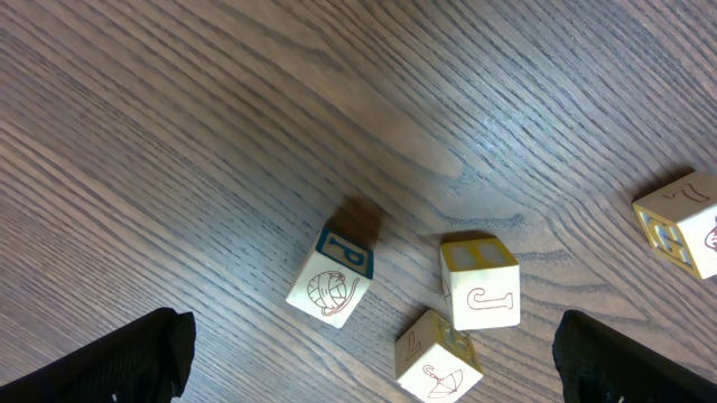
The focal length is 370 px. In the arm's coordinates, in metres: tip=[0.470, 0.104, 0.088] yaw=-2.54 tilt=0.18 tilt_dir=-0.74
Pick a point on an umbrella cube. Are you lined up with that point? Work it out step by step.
Umbrella cube: at (439, 369)
Where the gripper would land: (365, 217)
Error right in the image ≈ 0.037 m
Error up in the image ≈ -0.067 m
Image right, in the arm's axes = (cos(yaw), sin(yaw)) = (cos(-2.54), sin(-2.54)) = (-0.824, -0.566)
Image up, in the arm's axes = (-sin(yaw), cos(yaw)) = (0.566, -0.824)
Move = error right × image right + error up × image up = 0.037 × (-0.824, -0.566) + (-0.067) × (0.566, -0.824) = (-0.068, 0.034) m
New position = tip + move = (0.470, 0.104) + (-0.068, 0.034) = (0.402, 0.138) m
Length of the move = √((-0.068)² + 0.034²) = 0.076 m
Lined up (within 0.02 m)? 0.076 ≥ 0.02, so no
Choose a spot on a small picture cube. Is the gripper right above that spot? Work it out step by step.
Small picture cube: at (332, 281)
Where the gripper would land: (365, 217)
Error right in the image ≈ -0.014 m
Error up in the image ≈ -0.020 m
Image right, in the arm's axes = (cos(yaw), sin(yaw)) = (cos(-2.54), sin(-2.54)) = (-0.824, -0.566)
Image up, in the arm's axes = (-sin(yaw), cos(yaw)) = (0.566, -0.824)
Move = error right × image right + error up × image up = -0.014 × (-0.824, -0.566) + (-0.020) × (0.566, -0.824) = (0.000, 0.024) m
New position = tip + move = (0.470, 0.104) + (0.000, 0.024) = (0.470, 0.128) m
Length of the move = √(0.000² + 0.024²) = 0.024 m
Lined up (within 0.02 m)? 0.024 ≥ 0.02, so no
